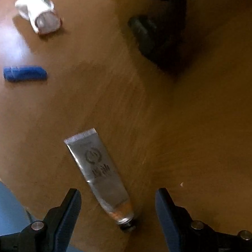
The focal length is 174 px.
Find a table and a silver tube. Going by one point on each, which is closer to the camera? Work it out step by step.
Table: pixel (232, 98), depth ≈ 15.1 cm
Silver tube: pixel (98, 175), depth ≈ 17.8 cm
Compare the depths: 15.1 < 17.8
Closer: table
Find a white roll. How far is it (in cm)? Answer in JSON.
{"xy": [39, 11], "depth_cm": 14.6}
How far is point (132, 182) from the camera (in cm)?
20.9
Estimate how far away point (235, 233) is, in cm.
9.1
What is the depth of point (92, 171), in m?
0.177
